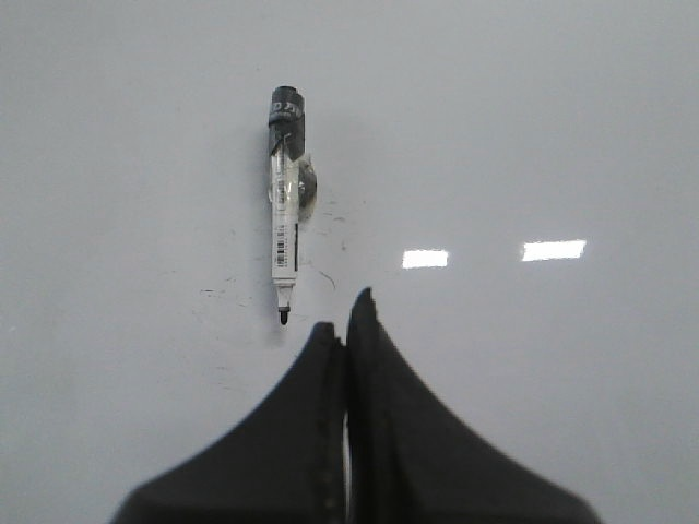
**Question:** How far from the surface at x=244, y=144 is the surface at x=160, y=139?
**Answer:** 2.1 inches

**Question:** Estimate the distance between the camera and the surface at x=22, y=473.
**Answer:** 12.6 inches

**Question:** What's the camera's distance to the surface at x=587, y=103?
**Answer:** 13.2 inches

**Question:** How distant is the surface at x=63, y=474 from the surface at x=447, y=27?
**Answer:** 14.2 inches

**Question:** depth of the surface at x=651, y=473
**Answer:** 12.1 inches

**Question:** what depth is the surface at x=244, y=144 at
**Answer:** 13.4 inches

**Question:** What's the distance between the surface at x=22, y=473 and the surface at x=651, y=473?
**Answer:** 14.5 inches

